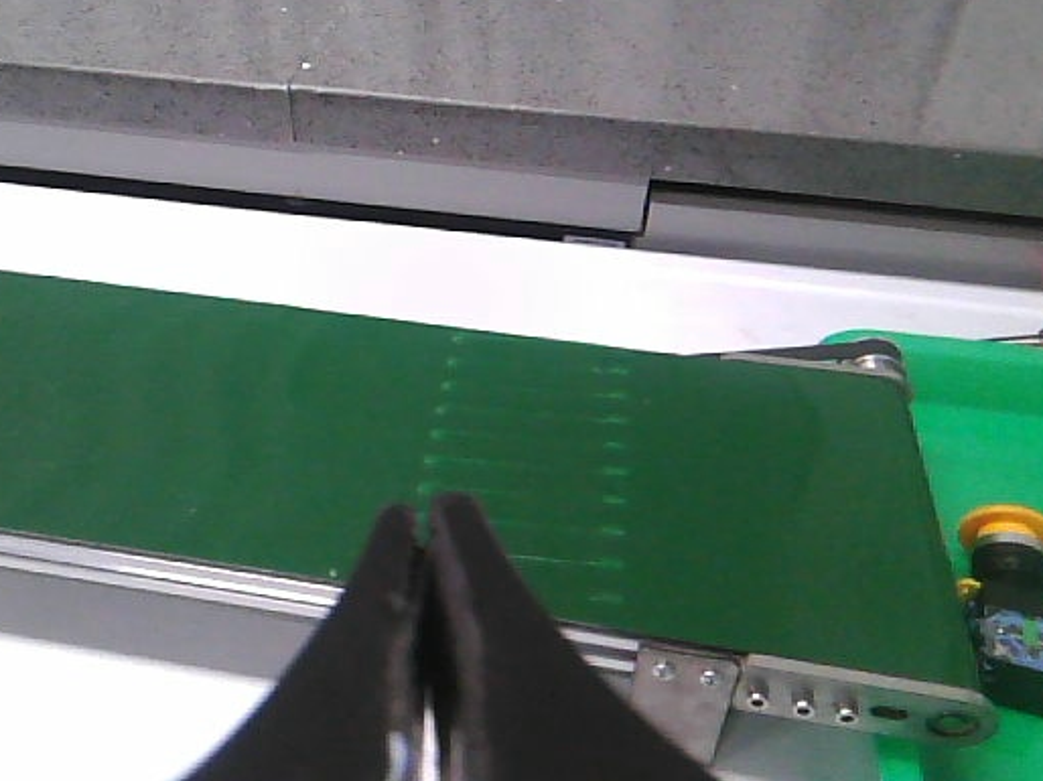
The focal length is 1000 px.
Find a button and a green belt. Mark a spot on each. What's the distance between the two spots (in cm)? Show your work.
Button: at (1013, 589), depth: about 40.1 cm
Green belt: at (285, 429), depth: about 41.9 cm
Gap across the image: about 29.9 cm
Depth gap = 41.9 - 40.1 = 1.8 cm
Total distance = sqrt(gap across the image^2 + depth gap^2) = sqrt(29.9^2 + 1.8^2) = 30.0 cm
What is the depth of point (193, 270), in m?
0.62
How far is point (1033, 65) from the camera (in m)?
0.63
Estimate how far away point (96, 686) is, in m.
0.41
